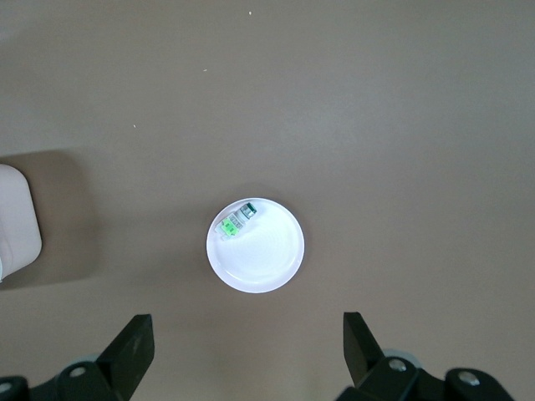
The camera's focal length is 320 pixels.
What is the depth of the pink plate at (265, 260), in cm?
61.1
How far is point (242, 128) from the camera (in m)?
0.60
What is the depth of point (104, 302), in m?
0.65
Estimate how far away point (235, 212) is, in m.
0.60
